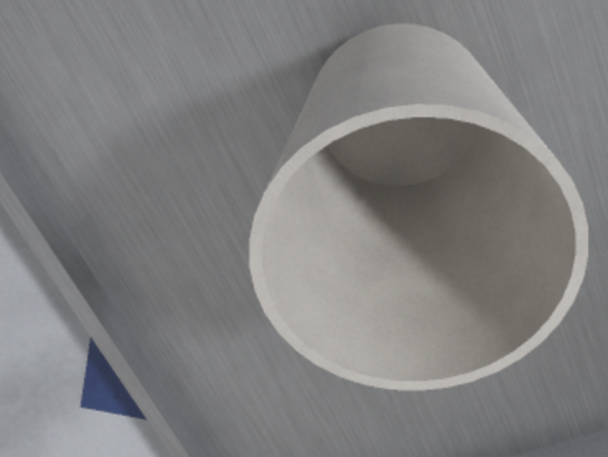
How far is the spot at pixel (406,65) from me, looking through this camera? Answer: 9.4 inches
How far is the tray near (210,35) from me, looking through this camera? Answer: 11.4 inches
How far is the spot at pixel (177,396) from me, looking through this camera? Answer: 14.4 inches
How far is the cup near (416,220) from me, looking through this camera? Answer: 11.6 inches
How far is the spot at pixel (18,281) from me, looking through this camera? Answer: 13.6 inches
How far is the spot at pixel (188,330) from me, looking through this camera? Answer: 13.7 inches
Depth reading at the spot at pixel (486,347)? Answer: 9.7 inches
